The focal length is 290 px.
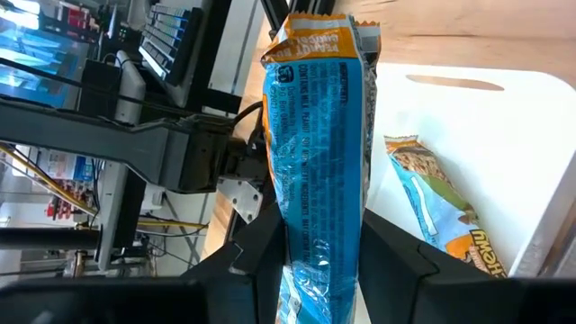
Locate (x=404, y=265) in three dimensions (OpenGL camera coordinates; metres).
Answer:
(0.025, -0.022, -0.063)

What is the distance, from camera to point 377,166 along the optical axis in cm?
26.4

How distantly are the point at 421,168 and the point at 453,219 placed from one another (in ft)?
0.127

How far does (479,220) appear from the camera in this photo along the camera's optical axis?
0.195 m

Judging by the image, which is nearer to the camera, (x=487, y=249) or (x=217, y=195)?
(x=487, y=249)

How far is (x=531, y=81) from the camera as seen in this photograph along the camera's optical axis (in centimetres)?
12.4

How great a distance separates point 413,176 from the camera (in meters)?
0.209

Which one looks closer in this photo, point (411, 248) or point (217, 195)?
point (411, 248)

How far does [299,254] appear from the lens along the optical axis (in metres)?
0.089

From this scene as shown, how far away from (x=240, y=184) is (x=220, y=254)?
36.6 centimetres

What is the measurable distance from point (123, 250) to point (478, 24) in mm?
793

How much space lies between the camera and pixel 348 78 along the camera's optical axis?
7.4cm

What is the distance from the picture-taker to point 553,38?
0.181 metres

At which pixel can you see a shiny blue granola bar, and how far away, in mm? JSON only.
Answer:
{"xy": [320, 154], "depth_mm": 79}

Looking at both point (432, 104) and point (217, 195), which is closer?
point (432, 104)

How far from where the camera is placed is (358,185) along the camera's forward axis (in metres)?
0.081

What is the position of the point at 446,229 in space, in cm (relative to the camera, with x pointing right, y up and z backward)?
(10.5, -4.3, -19.4)

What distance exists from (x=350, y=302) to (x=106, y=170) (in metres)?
0.844
